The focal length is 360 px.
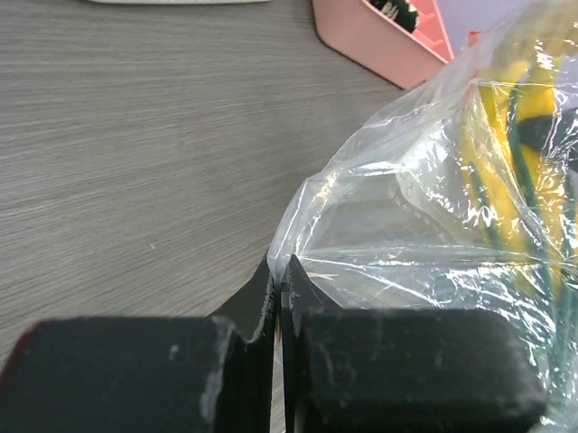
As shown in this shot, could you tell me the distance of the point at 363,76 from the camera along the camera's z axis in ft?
1.771

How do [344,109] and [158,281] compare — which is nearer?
[158,281]

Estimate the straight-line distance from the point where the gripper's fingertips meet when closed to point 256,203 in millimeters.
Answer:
188

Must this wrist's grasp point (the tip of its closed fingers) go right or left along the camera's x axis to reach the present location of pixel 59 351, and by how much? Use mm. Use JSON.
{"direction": "left", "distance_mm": 17}

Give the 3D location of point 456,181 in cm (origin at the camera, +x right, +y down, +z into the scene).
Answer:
(11.9, -2.6, 25.3)

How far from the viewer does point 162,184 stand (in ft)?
0.923

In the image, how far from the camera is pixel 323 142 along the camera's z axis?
16.76 inches

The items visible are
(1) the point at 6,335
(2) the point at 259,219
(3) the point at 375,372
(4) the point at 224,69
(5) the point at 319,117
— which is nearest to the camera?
(3) the point at 375,372

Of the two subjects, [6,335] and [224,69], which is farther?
[224,69]

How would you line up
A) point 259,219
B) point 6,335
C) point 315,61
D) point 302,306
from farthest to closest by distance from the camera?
point 315,61 > point 259,219 > point 6,335 > point 302,306

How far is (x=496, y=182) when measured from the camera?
25.0 cm

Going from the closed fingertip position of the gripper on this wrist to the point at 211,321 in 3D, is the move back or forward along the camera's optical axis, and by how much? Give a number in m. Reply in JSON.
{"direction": "back", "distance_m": 0.114}

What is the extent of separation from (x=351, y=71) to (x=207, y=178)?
32.5 centimetres

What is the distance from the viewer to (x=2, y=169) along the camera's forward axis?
0.219 meters

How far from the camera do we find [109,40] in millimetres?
295

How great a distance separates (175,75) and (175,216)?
13.9 centimetres

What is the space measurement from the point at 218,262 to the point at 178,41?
0.220 metres

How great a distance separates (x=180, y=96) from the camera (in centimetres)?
32.0

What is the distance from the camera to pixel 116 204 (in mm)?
254

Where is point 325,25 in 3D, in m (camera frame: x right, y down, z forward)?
(0.049, -0.263, 0.481)

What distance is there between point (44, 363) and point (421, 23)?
71.7cm

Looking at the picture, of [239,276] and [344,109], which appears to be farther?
[344,109]

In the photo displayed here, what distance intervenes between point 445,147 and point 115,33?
0.288 metres

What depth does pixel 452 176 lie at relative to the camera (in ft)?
0.833

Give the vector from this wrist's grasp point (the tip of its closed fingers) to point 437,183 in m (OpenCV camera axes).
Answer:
(0.108, -0.043, 0.102)

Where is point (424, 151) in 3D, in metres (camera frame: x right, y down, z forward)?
(0.097, -0.049, 0.256)

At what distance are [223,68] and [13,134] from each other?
8.01 inches
